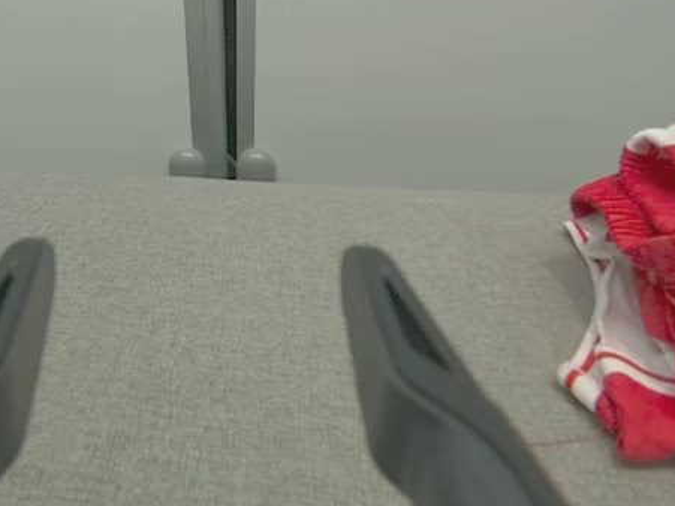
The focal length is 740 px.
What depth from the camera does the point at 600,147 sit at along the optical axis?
0.730m

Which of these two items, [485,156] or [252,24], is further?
[485,156]

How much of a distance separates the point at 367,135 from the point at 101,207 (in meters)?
0.375

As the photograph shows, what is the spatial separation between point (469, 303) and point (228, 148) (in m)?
0.454

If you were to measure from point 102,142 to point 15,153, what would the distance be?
0.102 metres

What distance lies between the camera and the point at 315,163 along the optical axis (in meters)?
0.746

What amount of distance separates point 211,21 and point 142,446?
499 millimetres

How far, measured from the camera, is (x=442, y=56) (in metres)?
0.680

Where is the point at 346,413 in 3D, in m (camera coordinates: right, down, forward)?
(0.003, 0.059, 0.277)

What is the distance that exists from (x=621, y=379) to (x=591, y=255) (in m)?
0.108

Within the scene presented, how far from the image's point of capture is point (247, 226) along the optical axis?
0.392m

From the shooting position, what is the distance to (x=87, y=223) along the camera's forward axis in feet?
1.259

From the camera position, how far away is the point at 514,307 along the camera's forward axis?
344 mm

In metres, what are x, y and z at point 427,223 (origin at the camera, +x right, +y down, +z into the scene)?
(0.047, -0.017, 0.409)

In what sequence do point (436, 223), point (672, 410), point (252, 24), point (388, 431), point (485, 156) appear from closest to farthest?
point (388, 431)
point (672, 410)
point (436, 223)
point (252, 24)
point (485, 156)

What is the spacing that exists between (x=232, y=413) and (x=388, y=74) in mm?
485

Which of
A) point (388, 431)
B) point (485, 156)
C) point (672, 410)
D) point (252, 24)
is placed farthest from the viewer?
point (485, 156)

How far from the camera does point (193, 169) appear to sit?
0.732 m

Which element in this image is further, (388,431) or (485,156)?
(485,156)

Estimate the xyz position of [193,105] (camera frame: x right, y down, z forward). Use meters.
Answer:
(-0.141, -0.148, 0.705)

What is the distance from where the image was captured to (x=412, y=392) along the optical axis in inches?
3.35

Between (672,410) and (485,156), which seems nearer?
(672,410)

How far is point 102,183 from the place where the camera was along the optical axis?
43.1 centimetres
